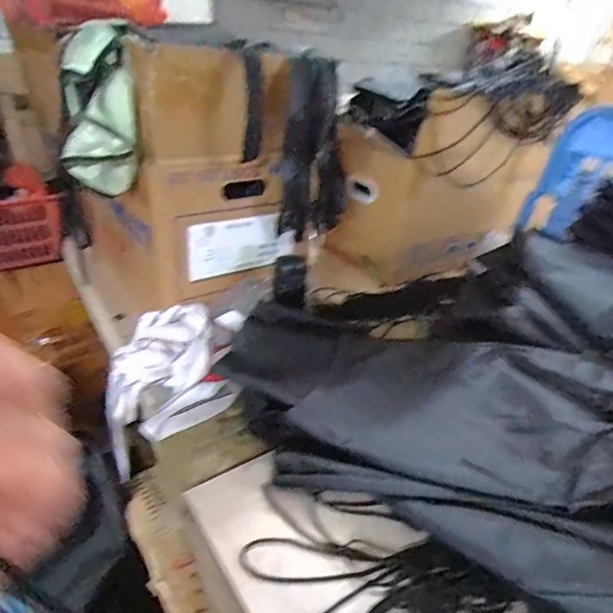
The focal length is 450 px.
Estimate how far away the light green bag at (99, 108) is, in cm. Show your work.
Opposite edges: (99, 20), (99, 194)
Actual span: about 23.9 cm
Apparent span = 194 - 20 = 174 px
Depth = focal length * actual span / apparent span = 450 * 23.9 / 174 = 61.8 cm
